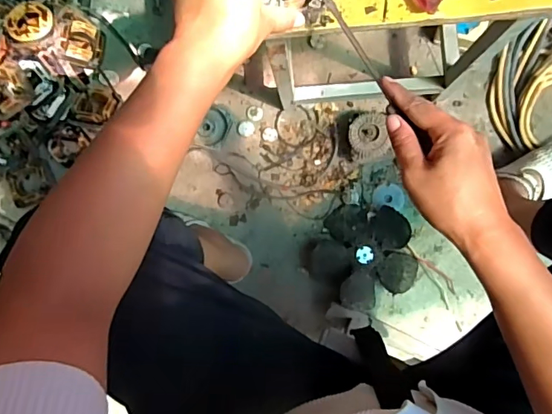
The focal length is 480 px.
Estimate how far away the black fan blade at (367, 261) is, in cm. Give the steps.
Edge pixels: (306, 264), (418, 264)
Actual size ≈ 20.7 cm
Apparent size = 418 − 306 = 112 px
Depth = focal length × actual size / apparent size = 480 × 20.7 / 112 = 88.7 cm
